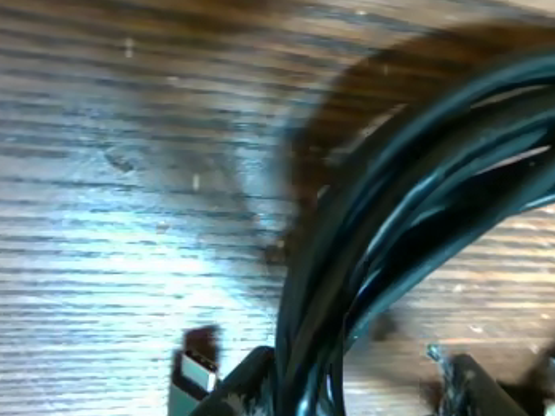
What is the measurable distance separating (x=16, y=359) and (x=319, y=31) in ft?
0.281

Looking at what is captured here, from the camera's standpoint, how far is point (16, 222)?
0.088 m

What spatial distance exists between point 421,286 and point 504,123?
44 millimetres

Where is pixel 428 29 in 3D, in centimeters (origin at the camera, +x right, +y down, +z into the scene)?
(2.1, -2.5, 7.0)

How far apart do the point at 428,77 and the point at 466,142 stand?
0.038ft

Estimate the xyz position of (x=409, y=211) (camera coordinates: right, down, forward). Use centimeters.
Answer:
(2.0, 0.1, 7.9)

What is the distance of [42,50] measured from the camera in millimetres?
70

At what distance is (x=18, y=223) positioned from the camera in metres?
0.088

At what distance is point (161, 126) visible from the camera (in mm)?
78

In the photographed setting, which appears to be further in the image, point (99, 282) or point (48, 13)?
point (99, 282)

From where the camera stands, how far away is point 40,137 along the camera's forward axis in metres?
0.079

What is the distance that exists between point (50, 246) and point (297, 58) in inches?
2.01

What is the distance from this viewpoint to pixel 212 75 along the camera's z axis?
74mm

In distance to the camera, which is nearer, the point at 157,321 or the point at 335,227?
the point at 335,227

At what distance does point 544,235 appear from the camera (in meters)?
0.099

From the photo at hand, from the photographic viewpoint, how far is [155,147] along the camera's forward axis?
0.081 metres

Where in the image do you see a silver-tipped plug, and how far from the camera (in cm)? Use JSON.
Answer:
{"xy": [198, 367], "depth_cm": 11.6}

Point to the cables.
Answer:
(544,128)

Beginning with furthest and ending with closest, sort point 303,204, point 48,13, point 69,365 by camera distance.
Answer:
point 69,365, point 303,204, point 48,13
